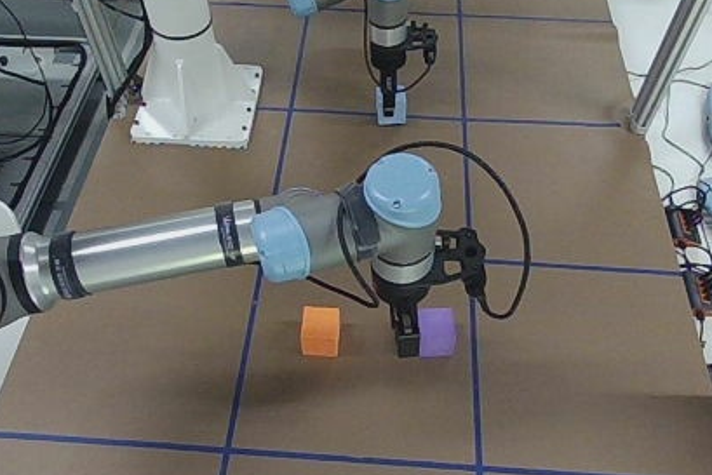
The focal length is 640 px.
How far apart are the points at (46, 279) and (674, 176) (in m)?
1.361
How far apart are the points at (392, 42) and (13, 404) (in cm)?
94.9
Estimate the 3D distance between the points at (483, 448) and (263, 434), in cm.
35.1
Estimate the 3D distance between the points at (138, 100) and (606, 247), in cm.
106.2
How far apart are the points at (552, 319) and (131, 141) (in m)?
0.951
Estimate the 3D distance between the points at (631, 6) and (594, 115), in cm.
64.8
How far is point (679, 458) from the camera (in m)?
1.010
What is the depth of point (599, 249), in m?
1.249
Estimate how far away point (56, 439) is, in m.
1.027
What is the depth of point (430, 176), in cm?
62.9
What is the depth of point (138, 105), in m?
1.458
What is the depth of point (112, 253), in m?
0.730
